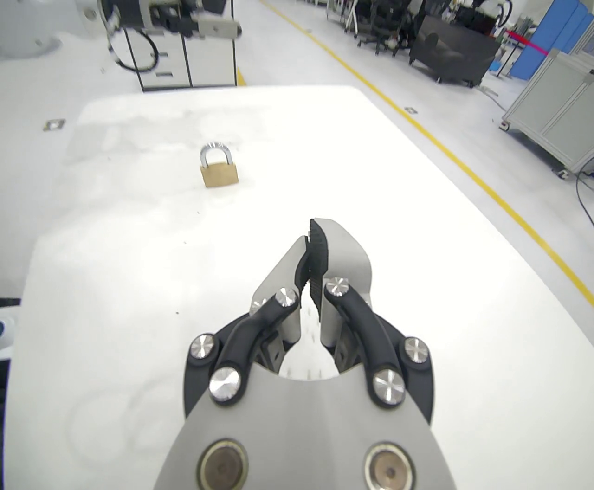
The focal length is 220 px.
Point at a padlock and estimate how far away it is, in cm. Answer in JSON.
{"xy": [215, 174], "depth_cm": 29.4}
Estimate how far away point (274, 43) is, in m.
2.899
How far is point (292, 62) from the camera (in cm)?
258.2
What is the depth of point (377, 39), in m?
3.305
